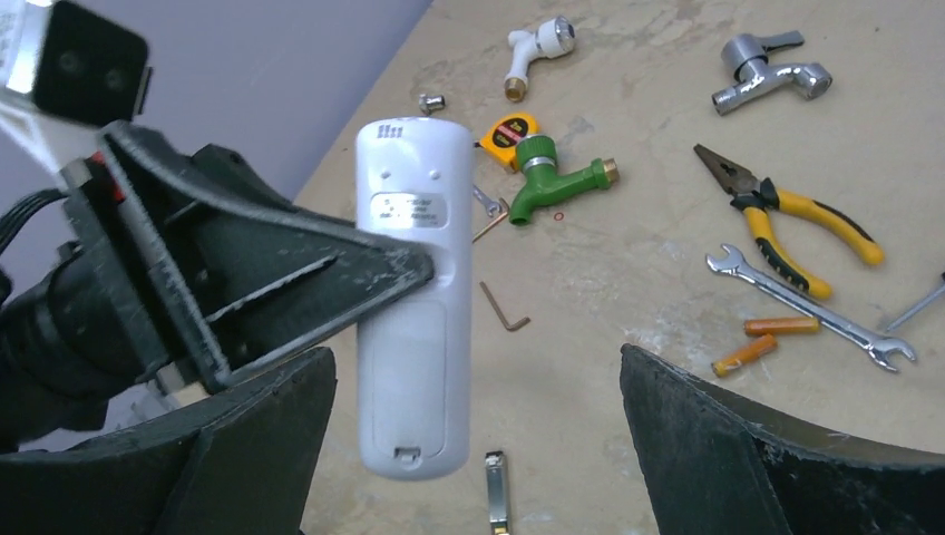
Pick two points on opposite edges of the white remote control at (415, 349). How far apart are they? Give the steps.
Real size ≈ 13.5 cm
Edges: (415, 118), (415, 479)
Size in pixels = 479 − 118 = 361 px
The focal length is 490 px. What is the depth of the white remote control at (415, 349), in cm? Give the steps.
Depth = focal length × real size ÷ size in pixels = 490 × 13.5 ÷ 361 = 18.3 cm
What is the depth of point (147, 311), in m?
0.164
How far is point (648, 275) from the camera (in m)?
0.386
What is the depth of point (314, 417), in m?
0.128
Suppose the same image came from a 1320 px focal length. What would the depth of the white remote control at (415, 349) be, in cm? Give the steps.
Depth = focal length × real size ÷ size in pixels = 1320 × 13.5 ÷ 361 = 49.4 cm
